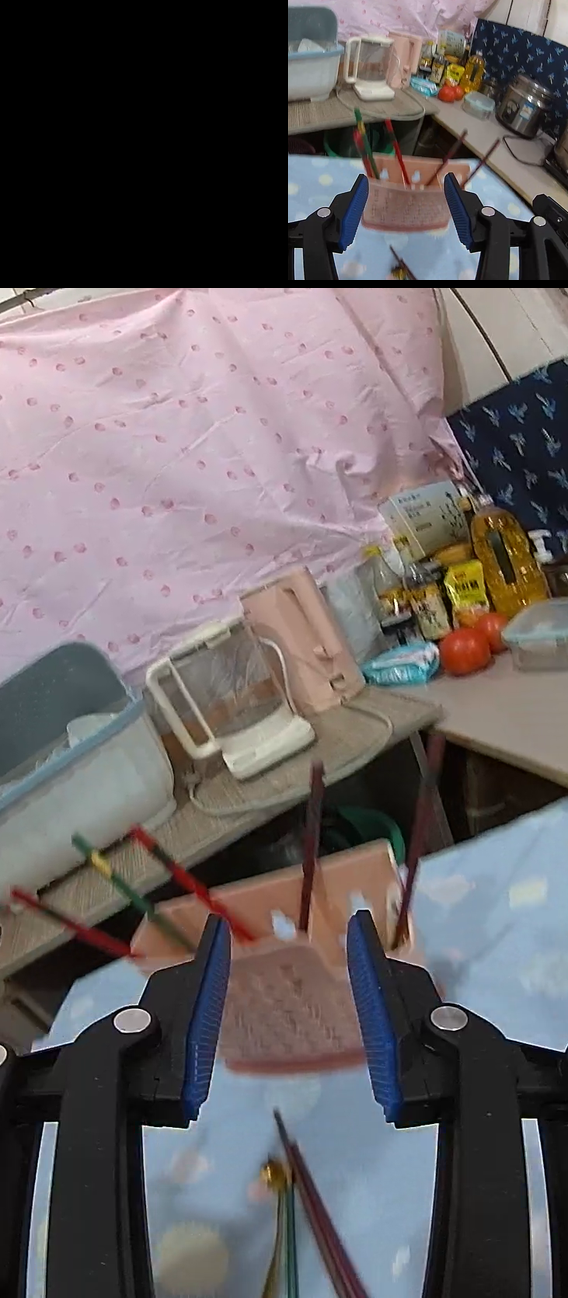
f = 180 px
is the pink holder at pixel (405, 200) further away than 7 inches from cam
Answer: yes
Judging by depth only, is the spot at (404, 216) nearer to the viewer than the spot at (331, 162)?
Answer: yes
Where along the depth axis is the spot at (445, 106), counting from the camera?
Answer: 32.5 inches
Given 3 inches, is the spot at (543, 198) nearer the camera than that?
Answer: no
Work out how far the pink holder at pixel (405, 200) is from the spot at (445, 106).
Answer: 24.2 inches
